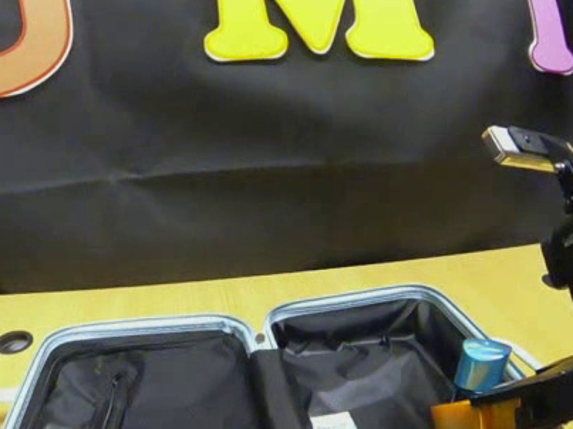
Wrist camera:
**Question:** If I'm looking through this camera, how far away is the spot at 6,117, in inches? Format: JSON
**Answer:** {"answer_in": 19}

**Question:** If you stretched a string from the spot at 6,117 straight to the spot at 462,104, how long would it be, in inches? Format: JSON
**Answer:** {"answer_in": 26}

**Question:** Can you estimate how far the spot at 86,23 is from the spot at 344,237, in inches? Format: JSON
**Answer:** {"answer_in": 20}

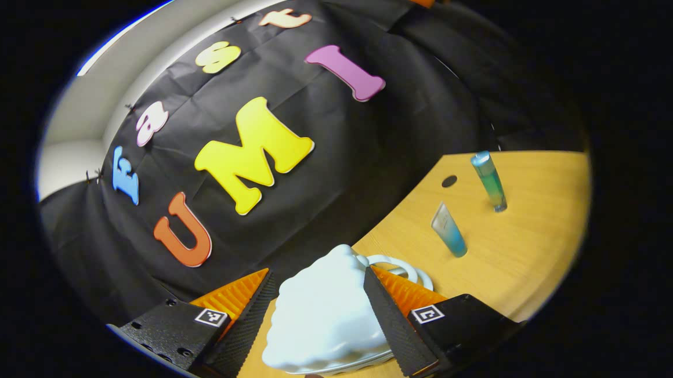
**Question:** If I'm looking through this camera, how far away is the spot at 197,89, in inches? Format: JSON
**Answer:** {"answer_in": 18}

**Question:** If you stretched a string from the spot at 357,191 straight to the spot at 230,210, how long would it be, in inches? Format: JSON
**Answer:** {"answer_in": 16}

**Question:** Can you estimate how far the spot at 442,108 is from the spot at 426,295, in inches? Format: JSON
**Answer:** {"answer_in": 27}

